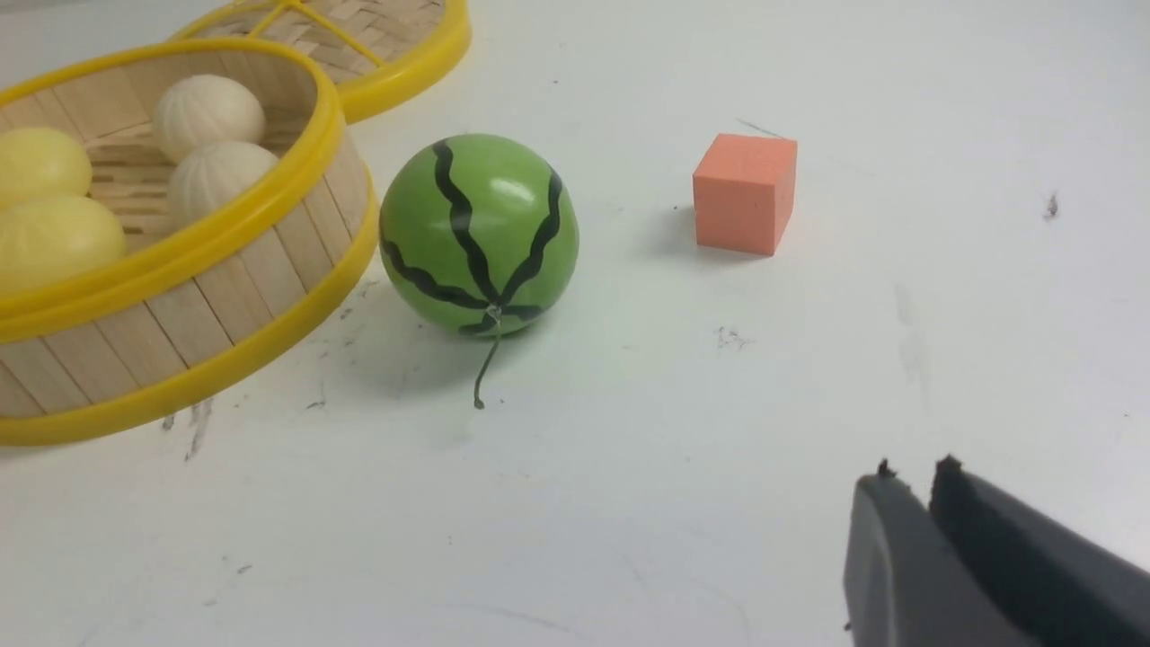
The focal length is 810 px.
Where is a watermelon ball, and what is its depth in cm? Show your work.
Pixel: (478, 235)
Endpoints: (421, 150), (536, 318)
Span in pixels = √((536 − 421)² + (318 − 150)²) = 204 px
Actual span ≈ 7.2 cm
Distance from the camera = focal length × actual span ÷ span in pixels = 810 × 7.2 ÷ 204 = 28.6 cm
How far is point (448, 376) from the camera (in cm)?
31.3
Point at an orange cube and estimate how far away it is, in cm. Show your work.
Pixel: (744, 193)
Endpoints: (739, 251), (747, 135)
Span in pixels = √((747 − 739)² + (251 − 135)²) = 116 px
Actual span ≈ 4.8 cm
Distance from the camera = focal length × actual span ÷ span in pixels = 810 × 4.8 ÷ 116 = 33.5 cm
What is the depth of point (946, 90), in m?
0.41
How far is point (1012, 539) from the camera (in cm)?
9.2
